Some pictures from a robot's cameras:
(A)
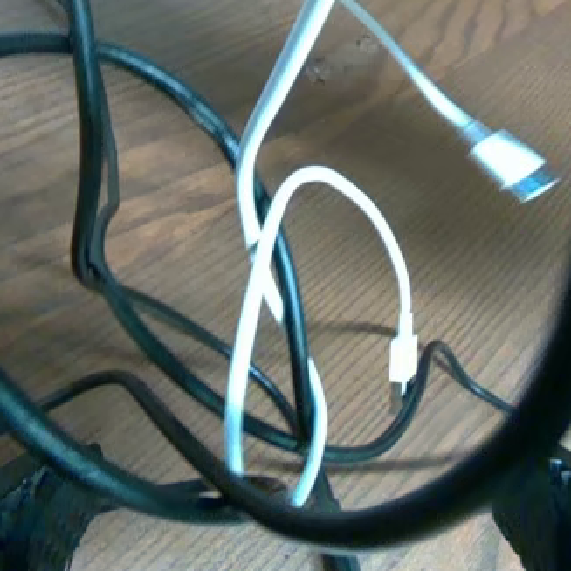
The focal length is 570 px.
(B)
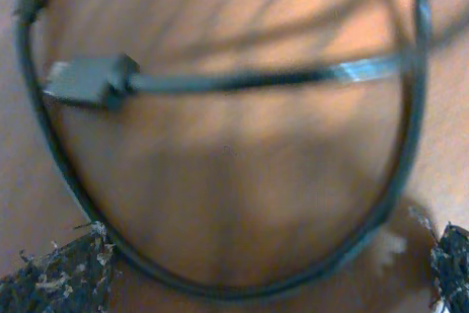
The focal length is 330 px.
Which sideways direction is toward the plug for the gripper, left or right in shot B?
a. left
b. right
a
